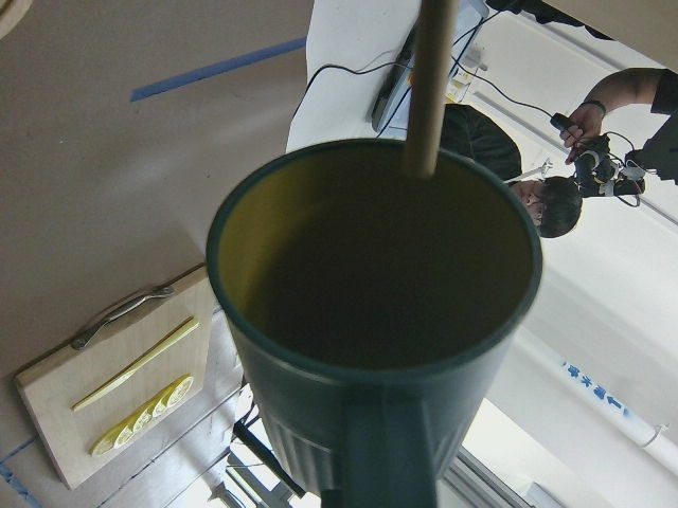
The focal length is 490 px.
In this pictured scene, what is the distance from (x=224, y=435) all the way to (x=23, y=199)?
1.019 meters

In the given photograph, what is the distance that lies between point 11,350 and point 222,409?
2.266 feet

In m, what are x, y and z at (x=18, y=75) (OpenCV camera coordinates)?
(-0.193, -0.109, 0.295)

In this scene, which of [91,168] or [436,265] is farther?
[91,168]

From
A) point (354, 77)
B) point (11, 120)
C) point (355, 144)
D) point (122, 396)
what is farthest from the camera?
point (354, 77)

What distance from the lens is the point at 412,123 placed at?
0.434 feet

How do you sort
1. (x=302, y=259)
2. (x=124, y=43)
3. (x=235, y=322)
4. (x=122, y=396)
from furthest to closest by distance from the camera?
(x=122, y=396) → (x=124, y=43) → (x=302, y=259) → (x=235, y=322)

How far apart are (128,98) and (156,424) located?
0.644 metres

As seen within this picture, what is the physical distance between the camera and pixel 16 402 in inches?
19.62

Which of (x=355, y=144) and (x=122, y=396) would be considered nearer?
(x=355, y=144)

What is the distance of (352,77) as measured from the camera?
808 mm

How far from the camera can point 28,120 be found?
0.318 m

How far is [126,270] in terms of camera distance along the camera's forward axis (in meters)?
0.501

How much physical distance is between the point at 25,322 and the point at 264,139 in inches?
11.45

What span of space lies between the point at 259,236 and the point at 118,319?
0.449m

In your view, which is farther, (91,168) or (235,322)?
(91,168)

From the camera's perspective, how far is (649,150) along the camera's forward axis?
3.070 ft

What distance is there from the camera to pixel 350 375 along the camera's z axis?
0.095 meters

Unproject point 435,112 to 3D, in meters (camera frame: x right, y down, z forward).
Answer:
(0.025, -0.038, 0.129)

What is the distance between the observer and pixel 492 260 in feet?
0.460

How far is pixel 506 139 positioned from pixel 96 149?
4.705 ft

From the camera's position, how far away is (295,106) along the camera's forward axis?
0.542 meters

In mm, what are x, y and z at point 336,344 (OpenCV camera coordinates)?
(-1, 34, 189)
